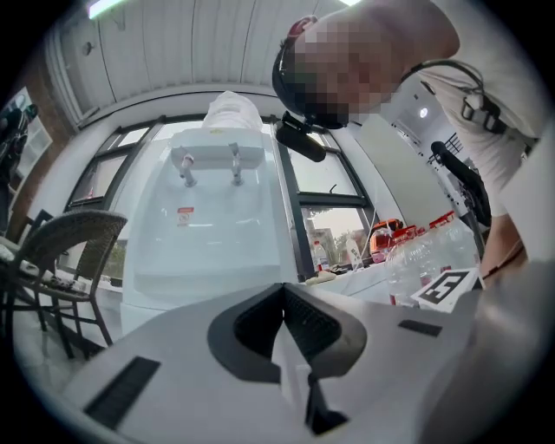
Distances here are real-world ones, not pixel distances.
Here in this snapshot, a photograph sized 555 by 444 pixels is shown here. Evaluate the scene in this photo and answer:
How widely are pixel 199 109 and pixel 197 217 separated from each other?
2.160 m

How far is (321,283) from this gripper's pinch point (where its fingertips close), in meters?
0.533

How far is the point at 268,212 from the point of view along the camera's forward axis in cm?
25.2

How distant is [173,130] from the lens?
1257 mm

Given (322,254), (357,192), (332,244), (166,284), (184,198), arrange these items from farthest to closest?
(357,192), (332,244), (322,254), (184,198), (166,284)

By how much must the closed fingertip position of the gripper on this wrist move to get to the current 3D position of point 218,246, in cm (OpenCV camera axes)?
(-11.6, -0.7, 10.3)

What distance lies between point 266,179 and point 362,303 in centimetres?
27.2

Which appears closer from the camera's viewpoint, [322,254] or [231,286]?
[231,286]

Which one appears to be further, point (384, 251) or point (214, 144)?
point (384, 251)

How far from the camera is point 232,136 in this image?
30.7cm

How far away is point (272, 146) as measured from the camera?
0.339 meters

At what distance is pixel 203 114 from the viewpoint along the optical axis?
143.3 centimetres

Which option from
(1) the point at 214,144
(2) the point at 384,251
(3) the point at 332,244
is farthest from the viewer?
(3) the point at 332,244

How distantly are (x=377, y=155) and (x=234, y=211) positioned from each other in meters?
1.593

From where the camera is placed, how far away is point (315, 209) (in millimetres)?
1170

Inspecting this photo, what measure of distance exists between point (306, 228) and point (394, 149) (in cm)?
118.2

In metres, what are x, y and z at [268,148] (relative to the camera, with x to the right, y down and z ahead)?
(-0.032, -0.192, 0.325)

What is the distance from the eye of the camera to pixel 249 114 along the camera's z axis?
1.642 feet

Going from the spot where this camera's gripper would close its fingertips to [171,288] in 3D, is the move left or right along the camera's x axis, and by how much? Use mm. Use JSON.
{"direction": "left", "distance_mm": 152}

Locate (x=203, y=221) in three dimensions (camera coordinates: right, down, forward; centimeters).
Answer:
(-14.7, 0.3, 22.9)

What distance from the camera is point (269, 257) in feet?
0.695

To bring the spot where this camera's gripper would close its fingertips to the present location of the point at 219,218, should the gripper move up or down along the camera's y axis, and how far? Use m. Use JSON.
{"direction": "up", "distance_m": 0.055}

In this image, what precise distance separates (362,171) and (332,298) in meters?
1.709

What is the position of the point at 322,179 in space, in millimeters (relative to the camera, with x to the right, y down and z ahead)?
(439, -429, 1300)

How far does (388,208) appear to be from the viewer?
106.5 centimetres

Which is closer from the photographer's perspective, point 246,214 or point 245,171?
point 246,214

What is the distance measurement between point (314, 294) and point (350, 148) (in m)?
1.945
